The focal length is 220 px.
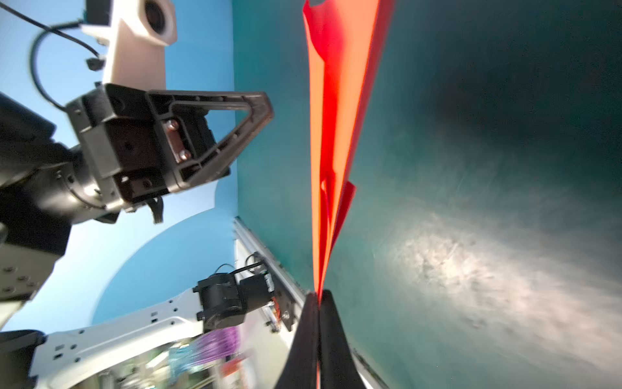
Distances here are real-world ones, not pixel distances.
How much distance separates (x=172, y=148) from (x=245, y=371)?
0.815 meters

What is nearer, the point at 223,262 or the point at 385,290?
the point at 385,290

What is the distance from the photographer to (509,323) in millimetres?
147

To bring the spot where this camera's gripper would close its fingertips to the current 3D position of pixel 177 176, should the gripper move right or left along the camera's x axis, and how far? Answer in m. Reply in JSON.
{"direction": "left", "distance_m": 0.094}

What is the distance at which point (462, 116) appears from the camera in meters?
0.161

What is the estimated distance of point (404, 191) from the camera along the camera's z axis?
0.669 feet

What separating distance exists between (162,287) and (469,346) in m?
0.792

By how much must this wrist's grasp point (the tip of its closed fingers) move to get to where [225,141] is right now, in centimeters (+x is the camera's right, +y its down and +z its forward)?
(-6.2, -7.8, 6.3)

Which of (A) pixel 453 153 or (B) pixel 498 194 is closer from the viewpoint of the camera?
(B) pixel 498 194

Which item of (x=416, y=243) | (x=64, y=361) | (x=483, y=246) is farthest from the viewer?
(x=64, y=361)

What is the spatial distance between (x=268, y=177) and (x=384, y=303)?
0.318 m

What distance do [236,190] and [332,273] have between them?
50.0cm

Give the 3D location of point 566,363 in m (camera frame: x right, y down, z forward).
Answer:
(0.148, 0.100, 0.127)

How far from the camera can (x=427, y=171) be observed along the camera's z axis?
185 mm

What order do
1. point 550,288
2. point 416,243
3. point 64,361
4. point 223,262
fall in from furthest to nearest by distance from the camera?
point 223,262 → point 64,361 → point 416,243 → point 550,288

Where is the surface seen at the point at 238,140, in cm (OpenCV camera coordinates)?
(-5.3, -2.8, 15.7)

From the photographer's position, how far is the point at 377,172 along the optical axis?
8.95 inches

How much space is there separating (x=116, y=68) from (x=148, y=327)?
357mm

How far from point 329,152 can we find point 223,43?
672mm

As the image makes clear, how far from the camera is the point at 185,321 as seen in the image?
13.80 inches

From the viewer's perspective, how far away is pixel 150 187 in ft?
0.494

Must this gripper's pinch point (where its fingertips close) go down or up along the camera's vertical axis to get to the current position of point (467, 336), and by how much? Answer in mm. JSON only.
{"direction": "down", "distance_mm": 63}

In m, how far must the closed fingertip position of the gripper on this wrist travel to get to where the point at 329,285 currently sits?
0.239

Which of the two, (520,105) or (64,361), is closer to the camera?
(520,105)

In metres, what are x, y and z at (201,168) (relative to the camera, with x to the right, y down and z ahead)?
(-0.081, -0.009, 0.157)

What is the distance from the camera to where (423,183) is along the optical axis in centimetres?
18.9

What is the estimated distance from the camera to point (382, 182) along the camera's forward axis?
0.223 meters
